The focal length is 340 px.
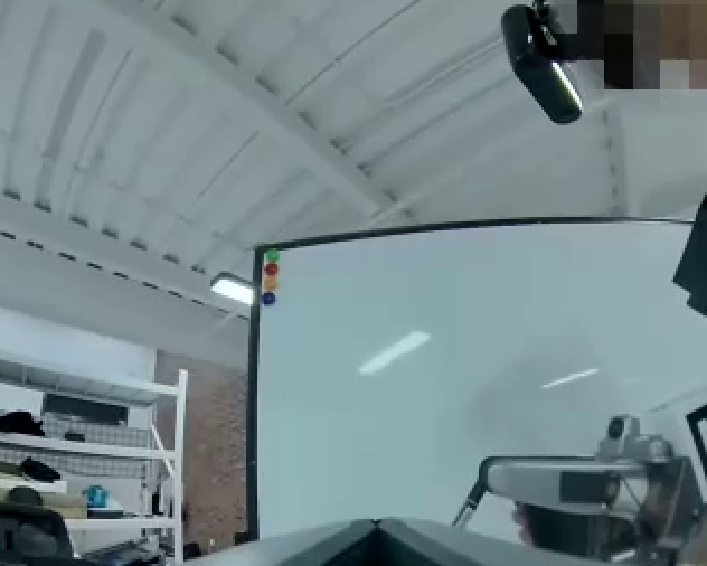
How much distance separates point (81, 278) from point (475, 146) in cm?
295.0

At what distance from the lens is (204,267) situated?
2628mm

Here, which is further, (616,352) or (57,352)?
(57,352)

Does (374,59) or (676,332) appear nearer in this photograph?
(676,332)

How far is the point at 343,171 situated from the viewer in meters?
1.832

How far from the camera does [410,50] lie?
1.426 meters

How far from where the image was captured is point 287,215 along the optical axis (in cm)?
226.1

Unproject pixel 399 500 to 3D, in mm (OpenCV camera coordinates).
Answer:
(71, 335, 454)

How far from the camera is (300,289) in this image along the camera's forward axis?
0.668 meters

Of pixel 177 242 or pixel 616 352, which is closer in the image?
pixel 616 352

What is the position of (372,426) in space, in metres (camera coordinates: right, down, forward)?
(0.031, 0.234, 0.520)

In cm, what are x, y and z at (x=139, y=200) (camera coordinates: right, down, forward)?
(-133.4, -56.0, 196.5)

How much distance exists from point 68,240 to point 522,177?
3.036 m

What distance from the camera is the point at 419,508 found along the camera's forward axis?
0.444 metres

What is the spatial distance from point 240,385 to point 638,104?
5182 millimetres

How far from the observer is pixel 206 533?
4.015 m

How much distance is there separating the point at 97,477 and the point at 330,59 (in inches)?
146.98

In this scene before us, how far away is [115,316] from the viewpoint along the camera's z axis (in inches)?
98.13

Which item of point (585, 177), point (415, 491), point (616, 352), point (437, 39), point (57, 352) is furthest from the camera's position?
point (57, 352)

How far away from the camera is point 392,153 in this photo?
192.2 cm

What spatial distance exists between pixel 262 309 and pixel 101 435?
3.202m

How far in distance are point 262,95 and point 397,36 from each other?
25.32 inches

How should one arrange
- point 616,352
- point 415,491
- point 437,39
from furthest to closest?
1. point 437,39
2. point 616,352
3. point 415,491
